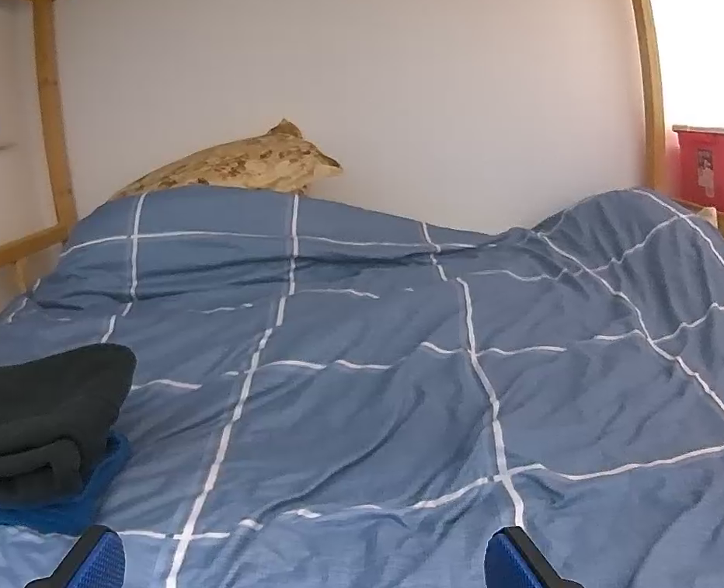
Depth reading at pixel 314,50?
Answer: 128.8 cm
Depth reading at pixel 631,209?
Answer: 109.6 cm
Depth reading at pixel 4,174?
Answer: 116.1 cm
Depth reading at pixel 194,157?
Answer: 112.7 cm
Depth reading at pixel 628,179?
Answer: 135.1 cm
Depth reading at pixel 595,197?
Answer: 122.5 cm
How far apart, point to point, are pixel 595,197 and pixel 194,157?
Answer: 106.4 cm
